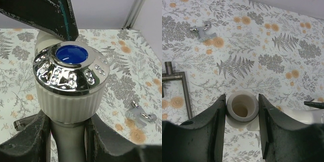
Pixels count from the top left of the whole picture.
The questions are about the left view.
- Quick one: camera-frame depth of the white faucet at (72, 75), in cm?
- Looks like 8.6 centimeters.
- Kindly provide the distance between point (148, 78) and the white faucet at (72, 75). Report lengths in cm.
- Straight line: 64.9 centimeters.
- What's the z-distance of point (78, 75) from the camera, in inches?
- Roughly 3.4 inches from the viewpoint.
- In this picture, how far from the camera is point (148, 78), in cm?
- Maybe 68.7 centimeters.
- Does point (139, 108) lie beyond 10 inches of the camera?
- Yes.
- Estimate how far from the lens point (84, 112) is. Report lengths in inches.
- 3.9 inches.
